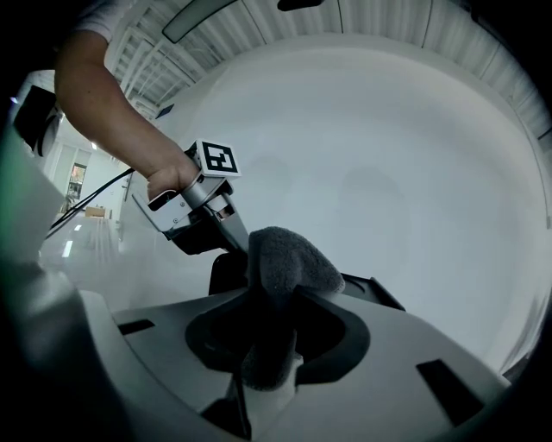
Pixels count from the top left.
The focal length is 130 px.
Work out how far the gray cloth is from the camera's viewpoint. ~99 mm.
